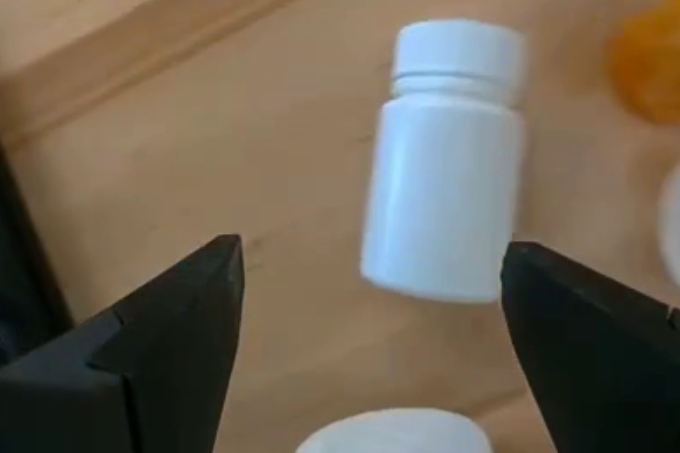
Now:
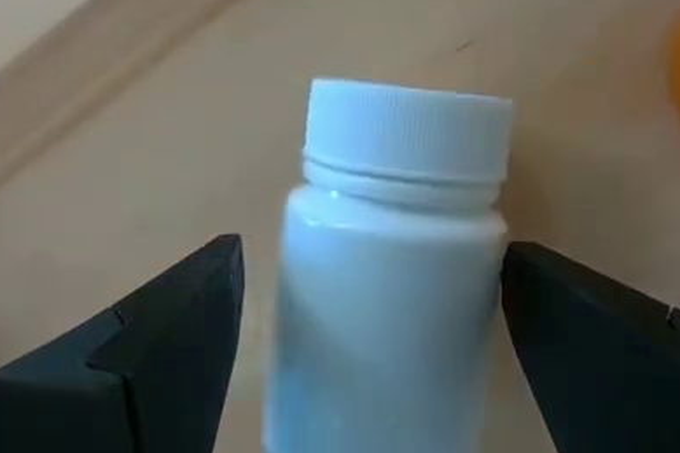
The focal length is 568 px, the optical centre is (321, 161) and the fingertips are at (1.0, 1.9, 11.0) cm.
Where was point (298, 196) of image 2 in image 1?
[390, 103]
